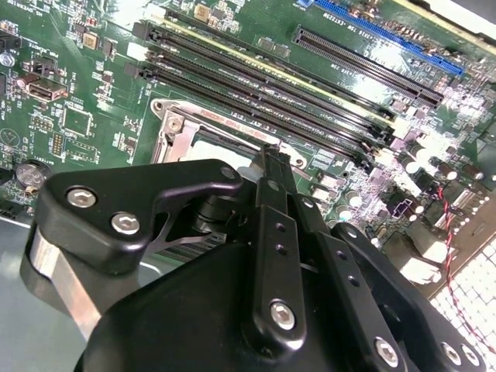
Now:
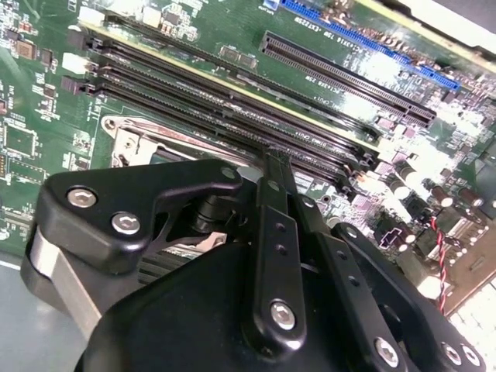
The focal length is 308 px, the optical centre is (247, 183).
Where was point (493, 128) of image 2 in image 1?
[492, 110]
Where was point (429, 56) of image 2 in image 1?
[440, 43]
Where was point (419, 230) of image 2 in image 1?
[427, 203]
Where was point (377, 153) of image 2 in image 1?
[393, 131]
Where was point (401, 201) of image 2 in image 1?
[411, 176]
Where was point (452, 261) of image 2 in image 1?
[456, 230]
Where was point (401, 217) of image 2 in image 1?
[410, 191]
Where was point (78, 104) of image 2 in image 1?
[131, 88]
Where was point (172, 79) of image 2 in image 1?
[215, 66]
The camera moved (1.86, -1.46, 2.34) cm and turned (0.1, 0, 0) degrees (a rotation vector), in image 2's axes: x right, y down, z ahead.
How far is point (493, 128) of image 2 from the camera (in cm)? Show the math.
In image 1: (492, 110)
Lens distortion: small
With the camera's turn undone = (492, 110) rotated by (-0.1, 0, 0) degrees = (492, 111)
Parallax in y = 111 - 128 = -17 px
Pixels from centre = 111 - 183 = -72 px
Depth = (focal length · move down - pixels from centre · move ahead) / parallax = (308 · (-1.46) - (-72) · 2.34) / (-17) = (-449.68 - (-168.48)) / (-17) = -281.2 / (-17) = 16.5 cm
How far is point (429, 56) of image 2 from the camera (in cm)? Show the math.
In image 1: (440, 43)
Lens distortion: small
With the camera's turn undone = (440, 43) rotated by (-0.1, 0, 0) degrees = (440, 44)
Parallax in y = 44 - 56 = -12 px
Pixels from centre = 44 - 183 = -139 px
Depth = (focal length · move down - pixels from centre · move ahead) / parallax = (308 · (-1.46) - (-139) · 2.34) / (-12) = (-449.68 - (-325.26)) / (-12) = -124.42 / (-12) = 10.4 cm
